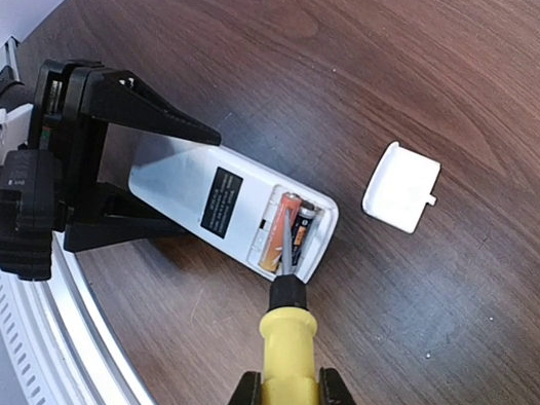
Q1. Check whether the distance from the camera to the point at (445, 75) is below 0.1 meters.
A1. no

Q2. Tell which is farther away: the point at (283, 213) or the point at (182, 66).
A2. point at (182, 66)

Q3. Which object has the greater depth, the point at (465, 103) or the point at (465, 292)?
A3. point at (465, 103)

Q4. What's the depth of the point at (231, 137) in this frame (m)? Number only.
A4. 0.248

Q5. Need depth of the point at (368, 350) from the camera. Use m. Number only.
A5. 0.178

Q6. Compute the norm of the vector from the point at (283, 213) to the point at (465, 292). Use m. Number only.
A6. 0.114

